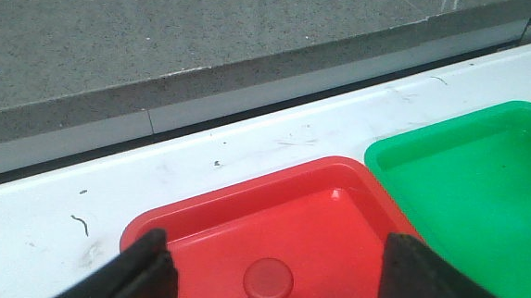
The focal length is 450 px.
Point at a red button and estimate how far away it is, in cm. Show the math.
Location: (268, 281)
Endpoints: (243, 282), (293, 282)
Size in the image = 293 - 243 = 50 px
Real size ≈ 3.8 cm
Depth = focal length * real size / size in the image = 450 * 3.8 / 50 = 34.2 cm
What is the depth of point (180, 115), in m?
0.552
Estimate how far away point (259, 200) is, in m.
0.476
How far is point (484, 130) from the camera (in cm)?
56.7
